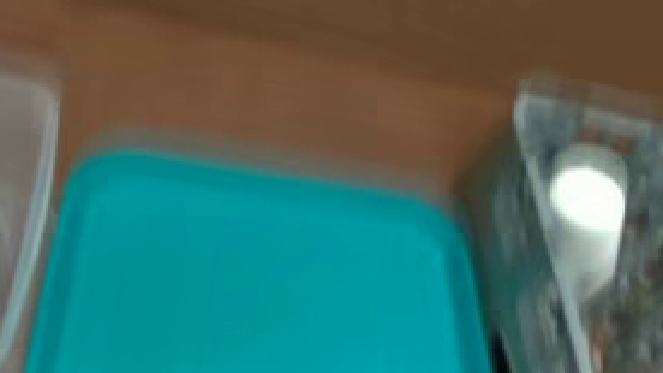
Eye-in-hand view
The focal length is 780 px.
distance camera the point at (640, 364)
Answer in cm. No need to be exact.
59
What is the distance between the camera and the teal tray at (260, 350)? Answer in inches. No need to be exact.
20
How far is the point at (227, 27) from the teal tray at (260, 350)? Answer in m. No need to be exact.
0.33
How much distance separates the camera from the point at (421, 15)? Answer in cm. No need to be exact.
72
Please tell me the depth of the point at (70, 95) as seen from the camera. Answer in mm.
614
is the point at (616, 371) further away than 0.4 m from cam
yes
